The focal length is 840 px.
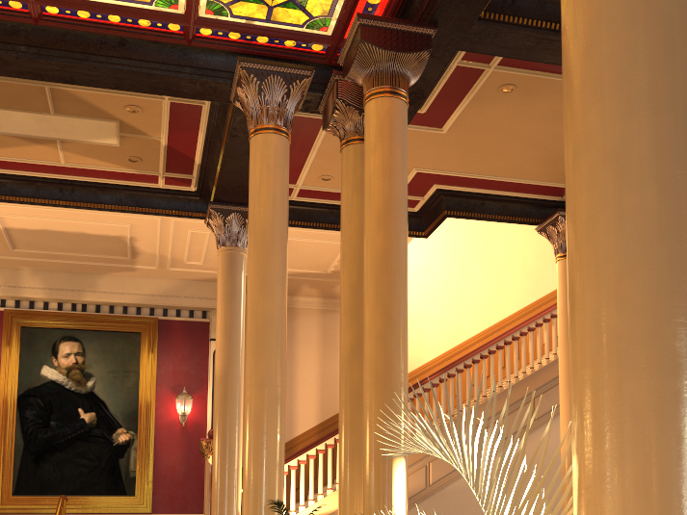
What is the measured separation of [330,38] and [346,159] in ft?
3.33

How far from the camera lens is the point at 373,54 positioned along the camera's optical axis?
7.09 meters

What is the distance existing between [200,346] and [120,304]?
5.07 feet

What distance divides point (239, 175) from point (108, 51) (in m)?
2.41

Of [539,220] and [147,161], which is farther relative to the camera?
[539,220]

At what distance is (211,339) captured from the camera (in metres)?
15.1

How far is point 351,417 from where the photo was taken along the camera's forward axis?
278 inches

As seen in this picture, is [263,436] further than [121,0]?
No

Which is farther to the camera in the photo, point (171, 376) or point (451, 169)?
point (171, 376)

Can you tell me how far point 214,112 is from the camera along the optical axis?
29.7ft

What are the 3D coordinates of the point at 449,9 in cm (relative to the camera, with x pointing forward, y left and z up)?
(700, -80, 187)

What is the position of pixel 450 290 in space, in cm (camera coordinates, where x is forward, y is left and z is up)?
(1684, -213, -65)

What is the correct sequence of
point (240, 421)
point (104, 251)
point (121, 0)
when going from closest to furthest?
point (121, 0) < point (240, 421) < point (104, 251)

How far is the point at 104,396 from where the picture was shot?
1442 centimetres

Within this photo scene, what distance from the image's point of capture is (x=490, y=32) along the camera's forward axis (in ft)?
23.9

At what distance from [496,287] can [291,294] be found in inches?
167

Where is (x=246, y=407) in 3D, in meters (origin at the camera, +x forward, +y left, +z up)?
(6.96, 0.80, -1.25)

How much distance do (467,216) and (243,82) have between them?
4327 mm

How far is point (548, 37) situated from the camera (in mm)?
7335

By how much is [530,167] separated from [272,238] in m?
4.26

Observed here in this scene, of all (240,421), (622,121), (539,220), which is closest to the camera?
(622,121)

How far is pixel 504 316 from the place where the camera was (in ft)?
55.5

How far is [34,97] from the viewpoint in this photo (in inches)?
351
